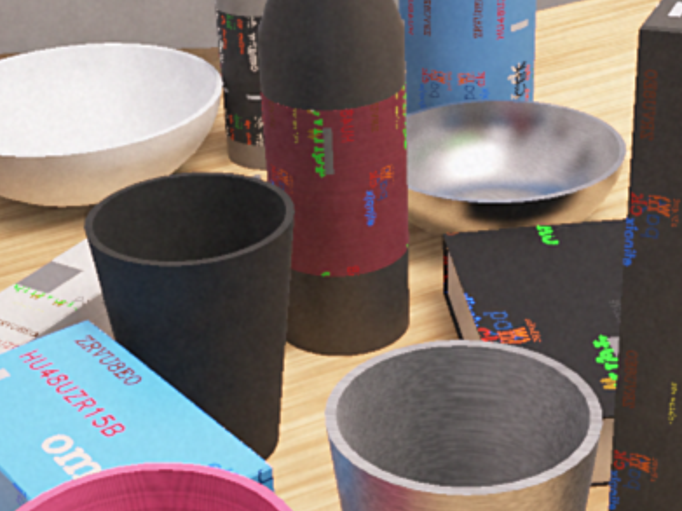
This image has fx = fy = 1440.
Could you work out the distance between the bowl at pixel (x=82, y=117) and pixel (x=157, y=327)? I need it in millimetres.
367 millimetres.
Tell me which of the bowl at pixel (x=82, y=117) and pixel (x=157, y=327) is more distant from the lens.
The bowl at pixel (x=82, y=117).
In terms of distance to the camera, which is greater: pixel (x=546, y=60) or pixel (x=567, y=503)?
Pixel (x=546, y=60).
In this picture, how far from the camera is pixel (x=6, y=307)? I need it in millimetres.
585 millimetres.
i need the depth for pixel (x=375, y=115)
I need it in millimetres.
583 millimetres.
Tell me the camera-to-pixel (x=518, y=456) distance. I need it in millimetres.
433 millimetres.
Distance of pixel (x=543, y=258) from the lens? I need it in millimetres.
635 millimetres.
